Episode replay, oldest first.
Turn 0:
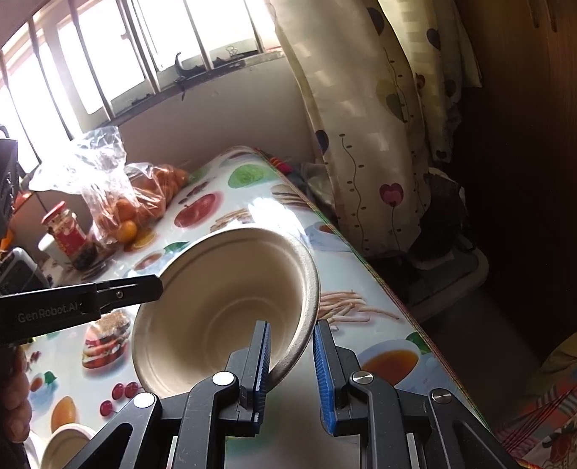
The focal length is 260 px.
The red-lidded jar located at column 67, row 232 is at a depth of 35.7 cm.
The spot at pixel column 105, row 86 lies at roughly 47.2 cm from the camera.
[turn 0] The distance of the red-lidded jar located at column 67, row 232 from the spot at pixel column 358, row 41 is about 59.4 cm.
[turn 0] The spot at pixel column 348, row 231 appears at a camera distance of 47.1 cm.
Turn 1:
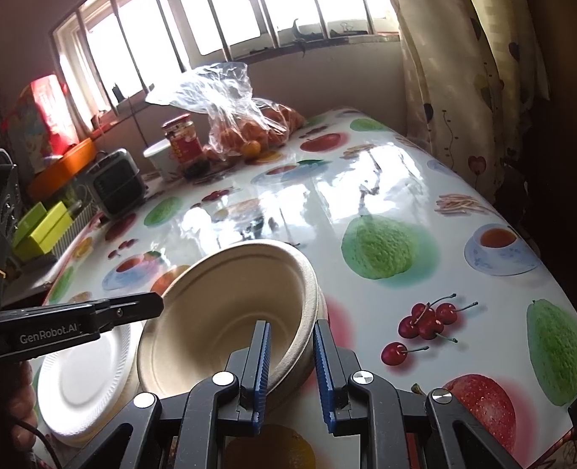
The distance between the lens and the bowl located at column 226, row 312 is 19.1 cm.
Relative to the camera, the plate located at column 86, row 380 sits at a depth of 18.8 cm.
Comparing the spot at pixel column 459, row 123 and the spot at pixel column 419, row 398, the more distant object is the spot at pixel column 459, row 123.
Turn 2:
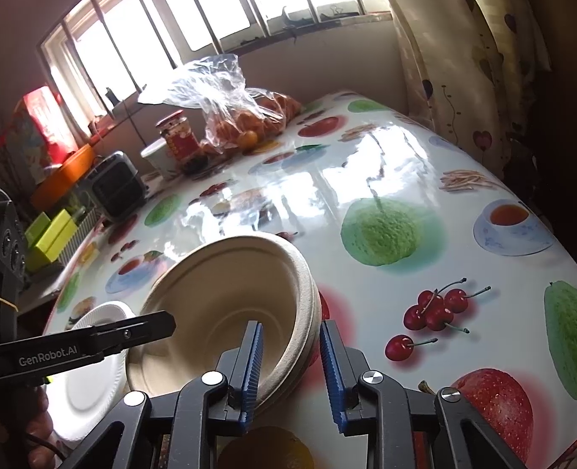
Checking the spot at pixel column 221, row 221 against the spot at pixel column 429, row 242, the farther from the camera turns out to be the spot at pixel column 221, row 221.
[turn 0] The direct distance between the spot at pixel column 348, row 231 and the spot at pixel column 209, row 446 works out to 44.9 cm.
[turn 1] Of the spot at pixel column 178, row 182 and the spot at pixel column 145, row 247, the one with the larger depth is the spot at pixel column 178, row 182.
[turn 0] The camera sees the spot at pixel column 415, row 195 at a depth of 41.0 cm.
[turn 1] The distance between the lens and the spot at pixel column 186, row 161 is 50.2 cm.
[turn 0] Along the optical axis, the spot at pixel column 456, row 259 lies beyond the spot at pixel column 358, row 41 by 27.0 cm.
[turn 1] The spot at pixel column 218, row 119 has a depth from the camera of 50.1 cm.
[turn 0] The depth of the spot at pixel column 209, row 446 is 4.5 cm.
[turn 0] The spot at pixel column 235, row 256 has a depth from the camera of 18.9 cm.
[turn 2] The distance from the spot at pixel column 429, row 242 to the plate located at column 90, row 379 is 37.6 cm.
